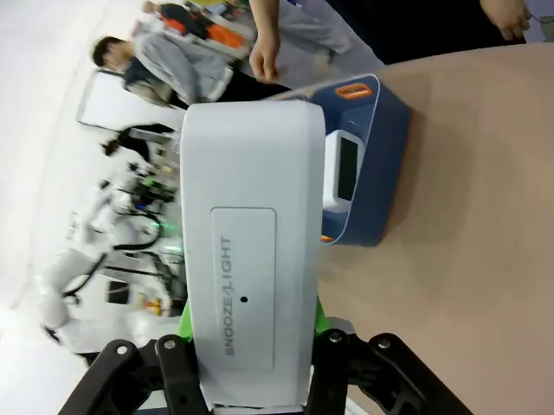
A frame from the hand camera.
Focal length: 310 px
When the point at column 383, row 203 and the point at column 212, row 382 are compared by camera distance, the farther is the point at column 383, row 203.
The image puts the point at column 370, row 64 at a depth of 67.2 inches.
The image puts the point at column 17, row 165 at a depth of 145.2 inches.
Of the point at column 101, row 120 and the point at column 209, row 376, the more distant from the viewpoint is the point at column 101, row 120.
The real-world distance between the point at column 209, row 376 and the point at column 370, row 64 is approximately 77.3 inches.
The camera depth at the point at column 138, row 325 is 35.0 inches.
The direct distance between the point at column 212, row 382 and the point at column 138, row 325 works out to 36.7 inches.
